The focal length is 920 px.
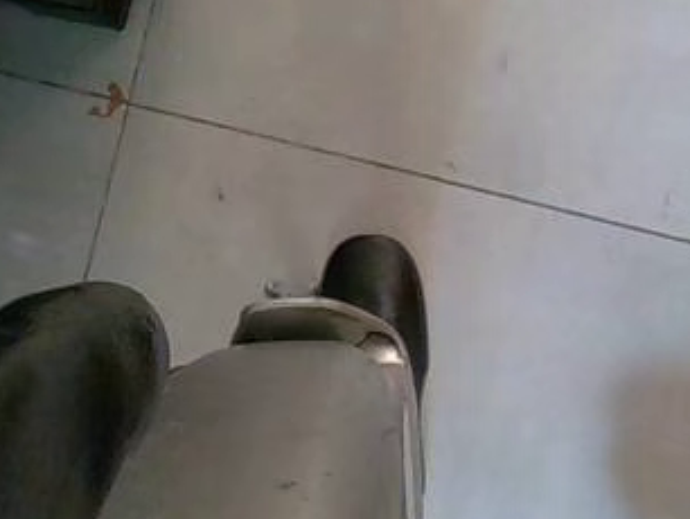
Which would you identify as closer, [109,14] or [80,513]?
[80,513]

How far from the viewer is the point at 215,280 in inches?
25.13

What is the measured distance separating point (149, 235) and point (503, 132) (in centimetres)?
25.6

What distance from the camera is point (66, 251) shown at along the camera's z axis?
0.649 meters

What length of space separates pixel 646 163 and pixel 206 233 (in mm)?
303

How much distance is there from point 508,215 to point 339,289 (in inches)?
4.89

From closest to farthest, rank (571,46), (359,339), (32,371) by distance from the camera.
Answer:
(32,371)
(359,339)
(571,46)

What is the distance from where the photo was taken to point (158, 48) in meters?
0.630

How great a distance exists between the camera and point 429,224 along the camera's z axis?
2.025ft

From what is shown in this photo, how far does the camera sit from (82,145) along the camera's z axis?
64.1 cm

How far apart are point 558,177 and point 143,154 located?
0.286 m

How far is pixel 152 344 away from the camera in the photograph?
0.339 feet

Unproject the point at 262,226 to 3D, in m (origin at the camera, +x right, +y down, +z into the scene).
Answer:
(-0.058, -0.022, 0.631)

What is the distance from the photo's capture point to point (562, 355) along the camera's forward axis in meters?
0.613

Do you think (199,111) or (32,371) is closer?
(32,371)

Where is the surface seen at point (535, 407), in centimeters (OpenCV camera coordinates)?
(12.9, 10.0, 61.8)

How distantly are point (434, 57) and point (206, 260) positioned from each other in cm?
21.0

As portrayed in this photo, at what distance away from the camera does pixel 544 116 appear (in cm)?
60.2

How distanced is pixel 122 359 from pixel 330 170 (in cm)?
53.4

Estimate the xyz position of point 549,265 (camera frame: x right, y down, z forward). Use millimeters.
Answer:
(137, 4, 610)

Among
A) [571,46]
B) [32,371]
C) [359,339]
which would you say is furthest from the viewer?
[571,46]

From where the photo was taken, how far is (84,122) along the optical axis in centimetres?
64.0

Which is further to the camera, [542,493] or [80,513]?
[542,493]
